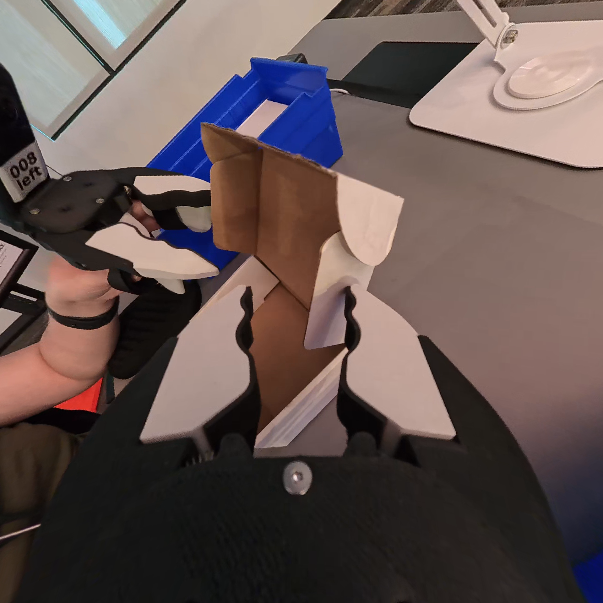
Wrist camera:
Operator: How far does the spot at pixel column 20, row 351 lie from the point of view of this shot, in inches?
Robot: Somewhere near 13.7 inches.
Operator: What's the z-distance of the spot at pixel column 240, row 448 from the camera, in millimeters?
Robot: 58 millimeters.
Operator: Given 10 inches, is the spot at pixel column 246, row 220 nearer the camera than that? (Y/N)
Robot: Y
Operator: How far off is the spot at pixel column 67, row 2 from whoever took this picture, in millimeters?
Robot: Roughly 1693 millimeters.
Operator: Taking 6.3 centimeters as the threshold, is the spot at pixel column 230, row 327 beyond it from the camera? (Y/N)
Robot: Y
